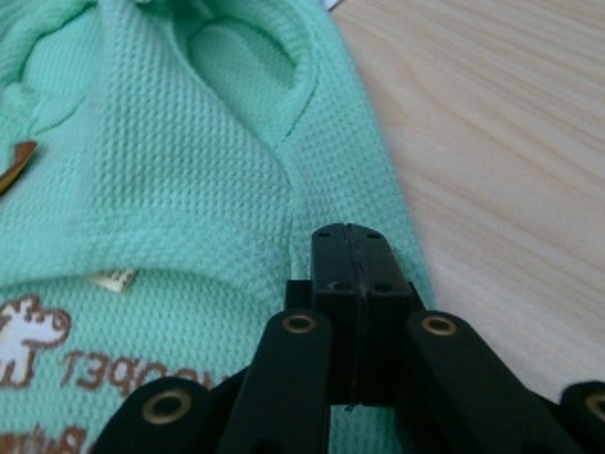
distance camera to the surface at <84, 369> (centimeters) = 8.9
depth of the surface at <89, 398> (centimeters) = 8.7
depth at the surface at <4, 322> (centimeters) = 9.4
lens-to-surface at <57, 279> distance (centimeters) = 9.6
